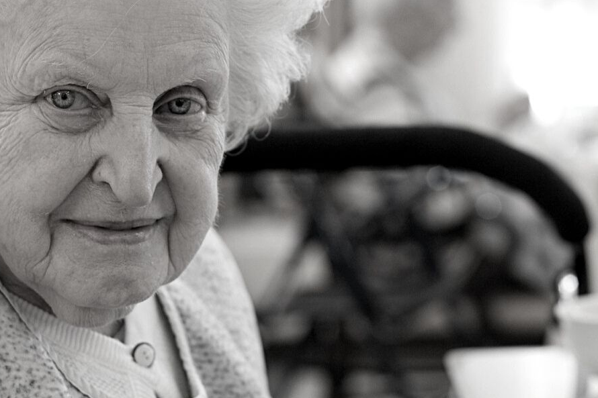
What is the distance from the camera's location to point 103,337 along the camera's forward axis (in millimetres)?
1129

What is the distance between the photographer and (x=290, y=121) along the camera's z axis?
4.03 m

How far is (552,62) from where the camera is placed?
6426 mm

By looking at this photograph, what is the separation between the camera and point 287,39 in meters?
1.24

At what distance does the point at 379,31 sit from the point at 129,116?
11.7 ft

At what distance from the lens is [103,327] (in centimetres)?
115

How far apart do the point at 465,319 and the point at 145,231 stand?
11.0 ft

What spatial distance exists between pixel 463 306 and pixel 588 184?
26.4 inches

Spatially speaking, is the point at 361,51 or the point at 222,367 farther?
the point at 361,51

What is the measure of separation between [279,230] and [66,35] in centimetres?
371

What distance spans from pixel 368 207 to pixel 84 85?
2.99 meters

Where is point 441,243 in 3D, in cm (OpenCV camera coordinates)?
(41, 13, 416)

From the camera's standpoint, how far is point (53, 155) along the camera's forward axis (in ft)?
3.39

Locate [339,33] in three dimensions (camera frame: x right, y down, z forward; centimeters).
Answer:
(18, -73, 632)

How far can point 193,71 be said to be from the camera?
1.06m

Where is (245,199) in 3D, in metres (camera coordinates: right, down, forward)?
(-0.18, 0.00, 4.81)

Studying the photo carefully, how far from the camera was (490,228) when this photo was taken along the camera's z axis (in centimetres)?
417

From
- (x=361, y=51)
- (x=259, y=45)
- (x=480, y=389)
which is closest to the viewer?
(x=259, y=45)

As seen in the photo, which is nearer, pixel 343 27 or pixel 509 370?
pixel 509 370

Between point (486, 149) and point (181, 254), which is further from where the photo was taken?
point (486, 149)

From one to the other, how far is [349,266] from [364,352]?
25.2 inches

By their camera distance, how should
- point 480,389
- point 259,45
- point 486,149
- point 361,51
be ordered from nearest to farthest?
point 259,45 → point 480,389 → point 486,149 → point 361,51

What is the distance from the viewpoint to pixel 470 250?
13.9 feet
